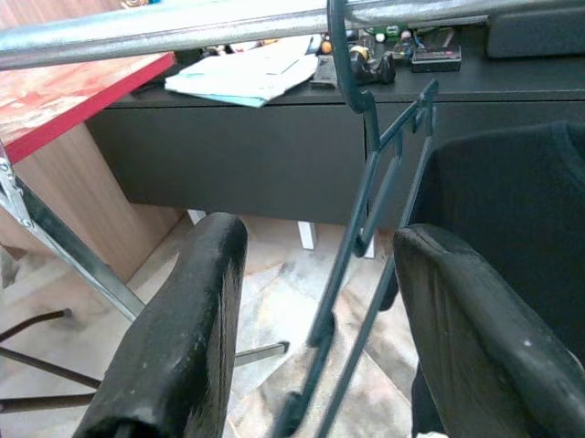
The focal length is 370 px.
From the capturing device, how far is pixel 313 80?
0.80m

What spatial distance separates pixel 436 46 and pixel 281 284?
0.77 m

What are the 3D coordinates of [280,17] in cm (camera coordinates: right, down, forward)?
(-0.7, -9.2, 16.7)

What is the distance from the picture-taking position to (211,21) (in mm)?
172

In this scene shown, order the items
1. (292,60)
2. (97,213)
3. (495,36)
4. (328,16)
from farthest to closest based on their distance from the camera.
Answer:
(97,213) > (292,60) > (495,36) > (328,16)

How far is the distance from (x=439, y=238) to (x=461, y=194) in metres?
0.25

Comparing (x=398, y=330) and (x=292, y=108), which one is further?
(x=398, y=330)

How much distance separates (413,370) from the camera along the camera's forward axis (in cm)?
87.7

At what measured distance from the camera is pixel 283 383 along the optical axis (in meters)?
0.90

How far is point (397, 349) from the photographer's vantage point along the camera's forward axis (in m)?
0.93

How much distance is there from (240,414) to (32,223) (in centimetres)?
69.6

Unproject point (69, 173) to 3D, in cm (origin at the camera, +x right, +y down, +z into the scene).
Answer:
(-63.4, -13.1, 103.0)

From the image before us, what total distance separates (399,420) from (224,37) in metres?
0.85

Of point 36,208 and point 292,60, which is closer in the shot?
point 36,208

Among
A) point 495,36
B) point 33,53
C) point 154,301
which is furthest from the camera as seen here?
point 495,36

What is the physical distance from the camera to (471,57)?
0.80 metres

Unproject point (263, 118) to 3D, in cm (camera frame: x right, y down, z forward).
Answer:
(-7.3, -23.1, 83.5)

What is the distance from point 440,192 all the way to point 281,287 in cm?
85.8

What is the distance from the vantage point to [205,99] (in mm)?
860

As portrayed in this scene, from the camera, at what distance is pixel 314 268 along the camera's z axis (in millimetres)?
1185

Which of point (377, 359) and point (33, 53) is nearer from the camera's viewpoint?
point (33, 53)

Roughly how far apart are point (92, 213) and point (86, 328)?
353mm

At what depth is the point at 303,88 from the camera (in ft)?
2.64
